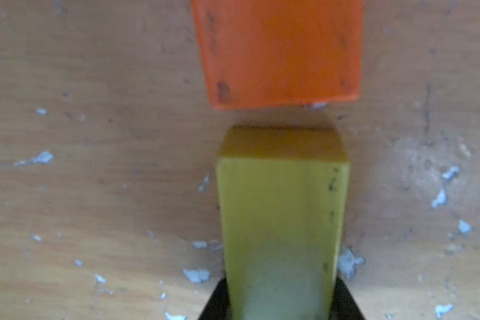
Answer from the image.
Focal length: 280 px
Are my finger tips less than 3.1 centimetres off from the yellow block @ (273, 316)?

yes

